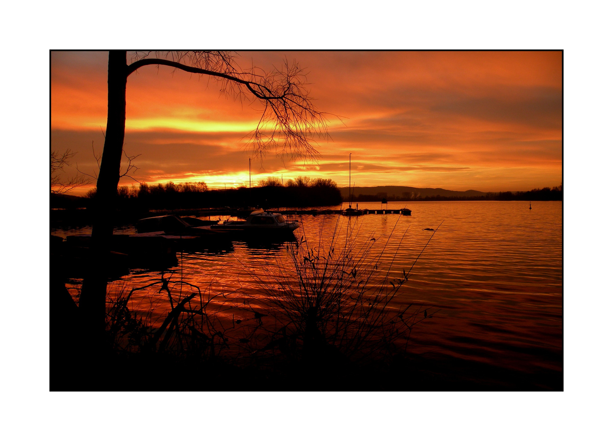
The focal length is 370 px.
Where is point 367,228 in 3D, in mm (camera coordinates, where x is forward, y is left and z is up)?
(40531, -6817, -838)

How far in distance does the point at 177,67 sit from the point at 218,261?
590 inches

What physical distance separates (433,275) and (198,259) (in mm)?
12185

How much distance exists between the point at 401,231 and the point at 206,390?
35143mm

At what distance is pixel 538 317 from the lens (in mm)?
8539

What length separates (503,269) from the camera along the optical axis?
15234 mm

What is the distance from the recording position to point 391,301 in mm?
9898

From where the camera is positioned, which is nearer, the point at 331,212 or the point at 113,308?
the point at 113,308

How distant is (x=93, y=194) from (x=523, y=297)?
11044mm

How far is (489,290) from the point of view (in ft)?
37.8

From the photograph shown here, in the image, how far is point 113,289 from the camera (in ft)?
36.0

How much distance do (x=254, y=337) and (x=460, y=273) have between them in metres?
10.6

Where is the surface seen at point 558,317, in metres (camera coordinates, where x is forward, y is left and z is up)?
(8.61, -5.95, -2.29)

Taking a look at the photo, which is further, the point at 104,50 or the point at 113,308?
the point at 113,308

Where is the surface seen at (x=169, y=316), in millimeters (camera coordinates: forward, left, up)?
(4383, 1648, -1149)

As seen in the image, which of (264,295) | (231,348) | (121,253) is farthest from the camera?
(121,253)

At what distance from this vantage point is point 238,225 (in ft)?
102

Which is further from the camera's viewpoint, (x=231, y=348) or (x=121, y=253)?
(x=121, y=253)

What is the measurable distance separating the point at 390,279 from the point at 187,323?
29.7 ft

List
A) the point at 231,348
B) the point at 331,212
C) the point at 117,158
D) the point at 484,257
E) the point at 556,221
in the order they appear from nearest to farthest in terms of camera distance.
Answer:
1. the point at 117,158
2. the point at 231,348
3. the point at 484,257
4. the point at 556,221
5. the point at 331,212

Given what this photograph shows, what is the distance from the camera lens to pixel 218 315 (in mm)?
8102

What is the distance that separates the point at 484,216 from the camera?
62.0 meters

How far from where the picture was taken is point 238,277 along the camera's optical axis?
1317 cm
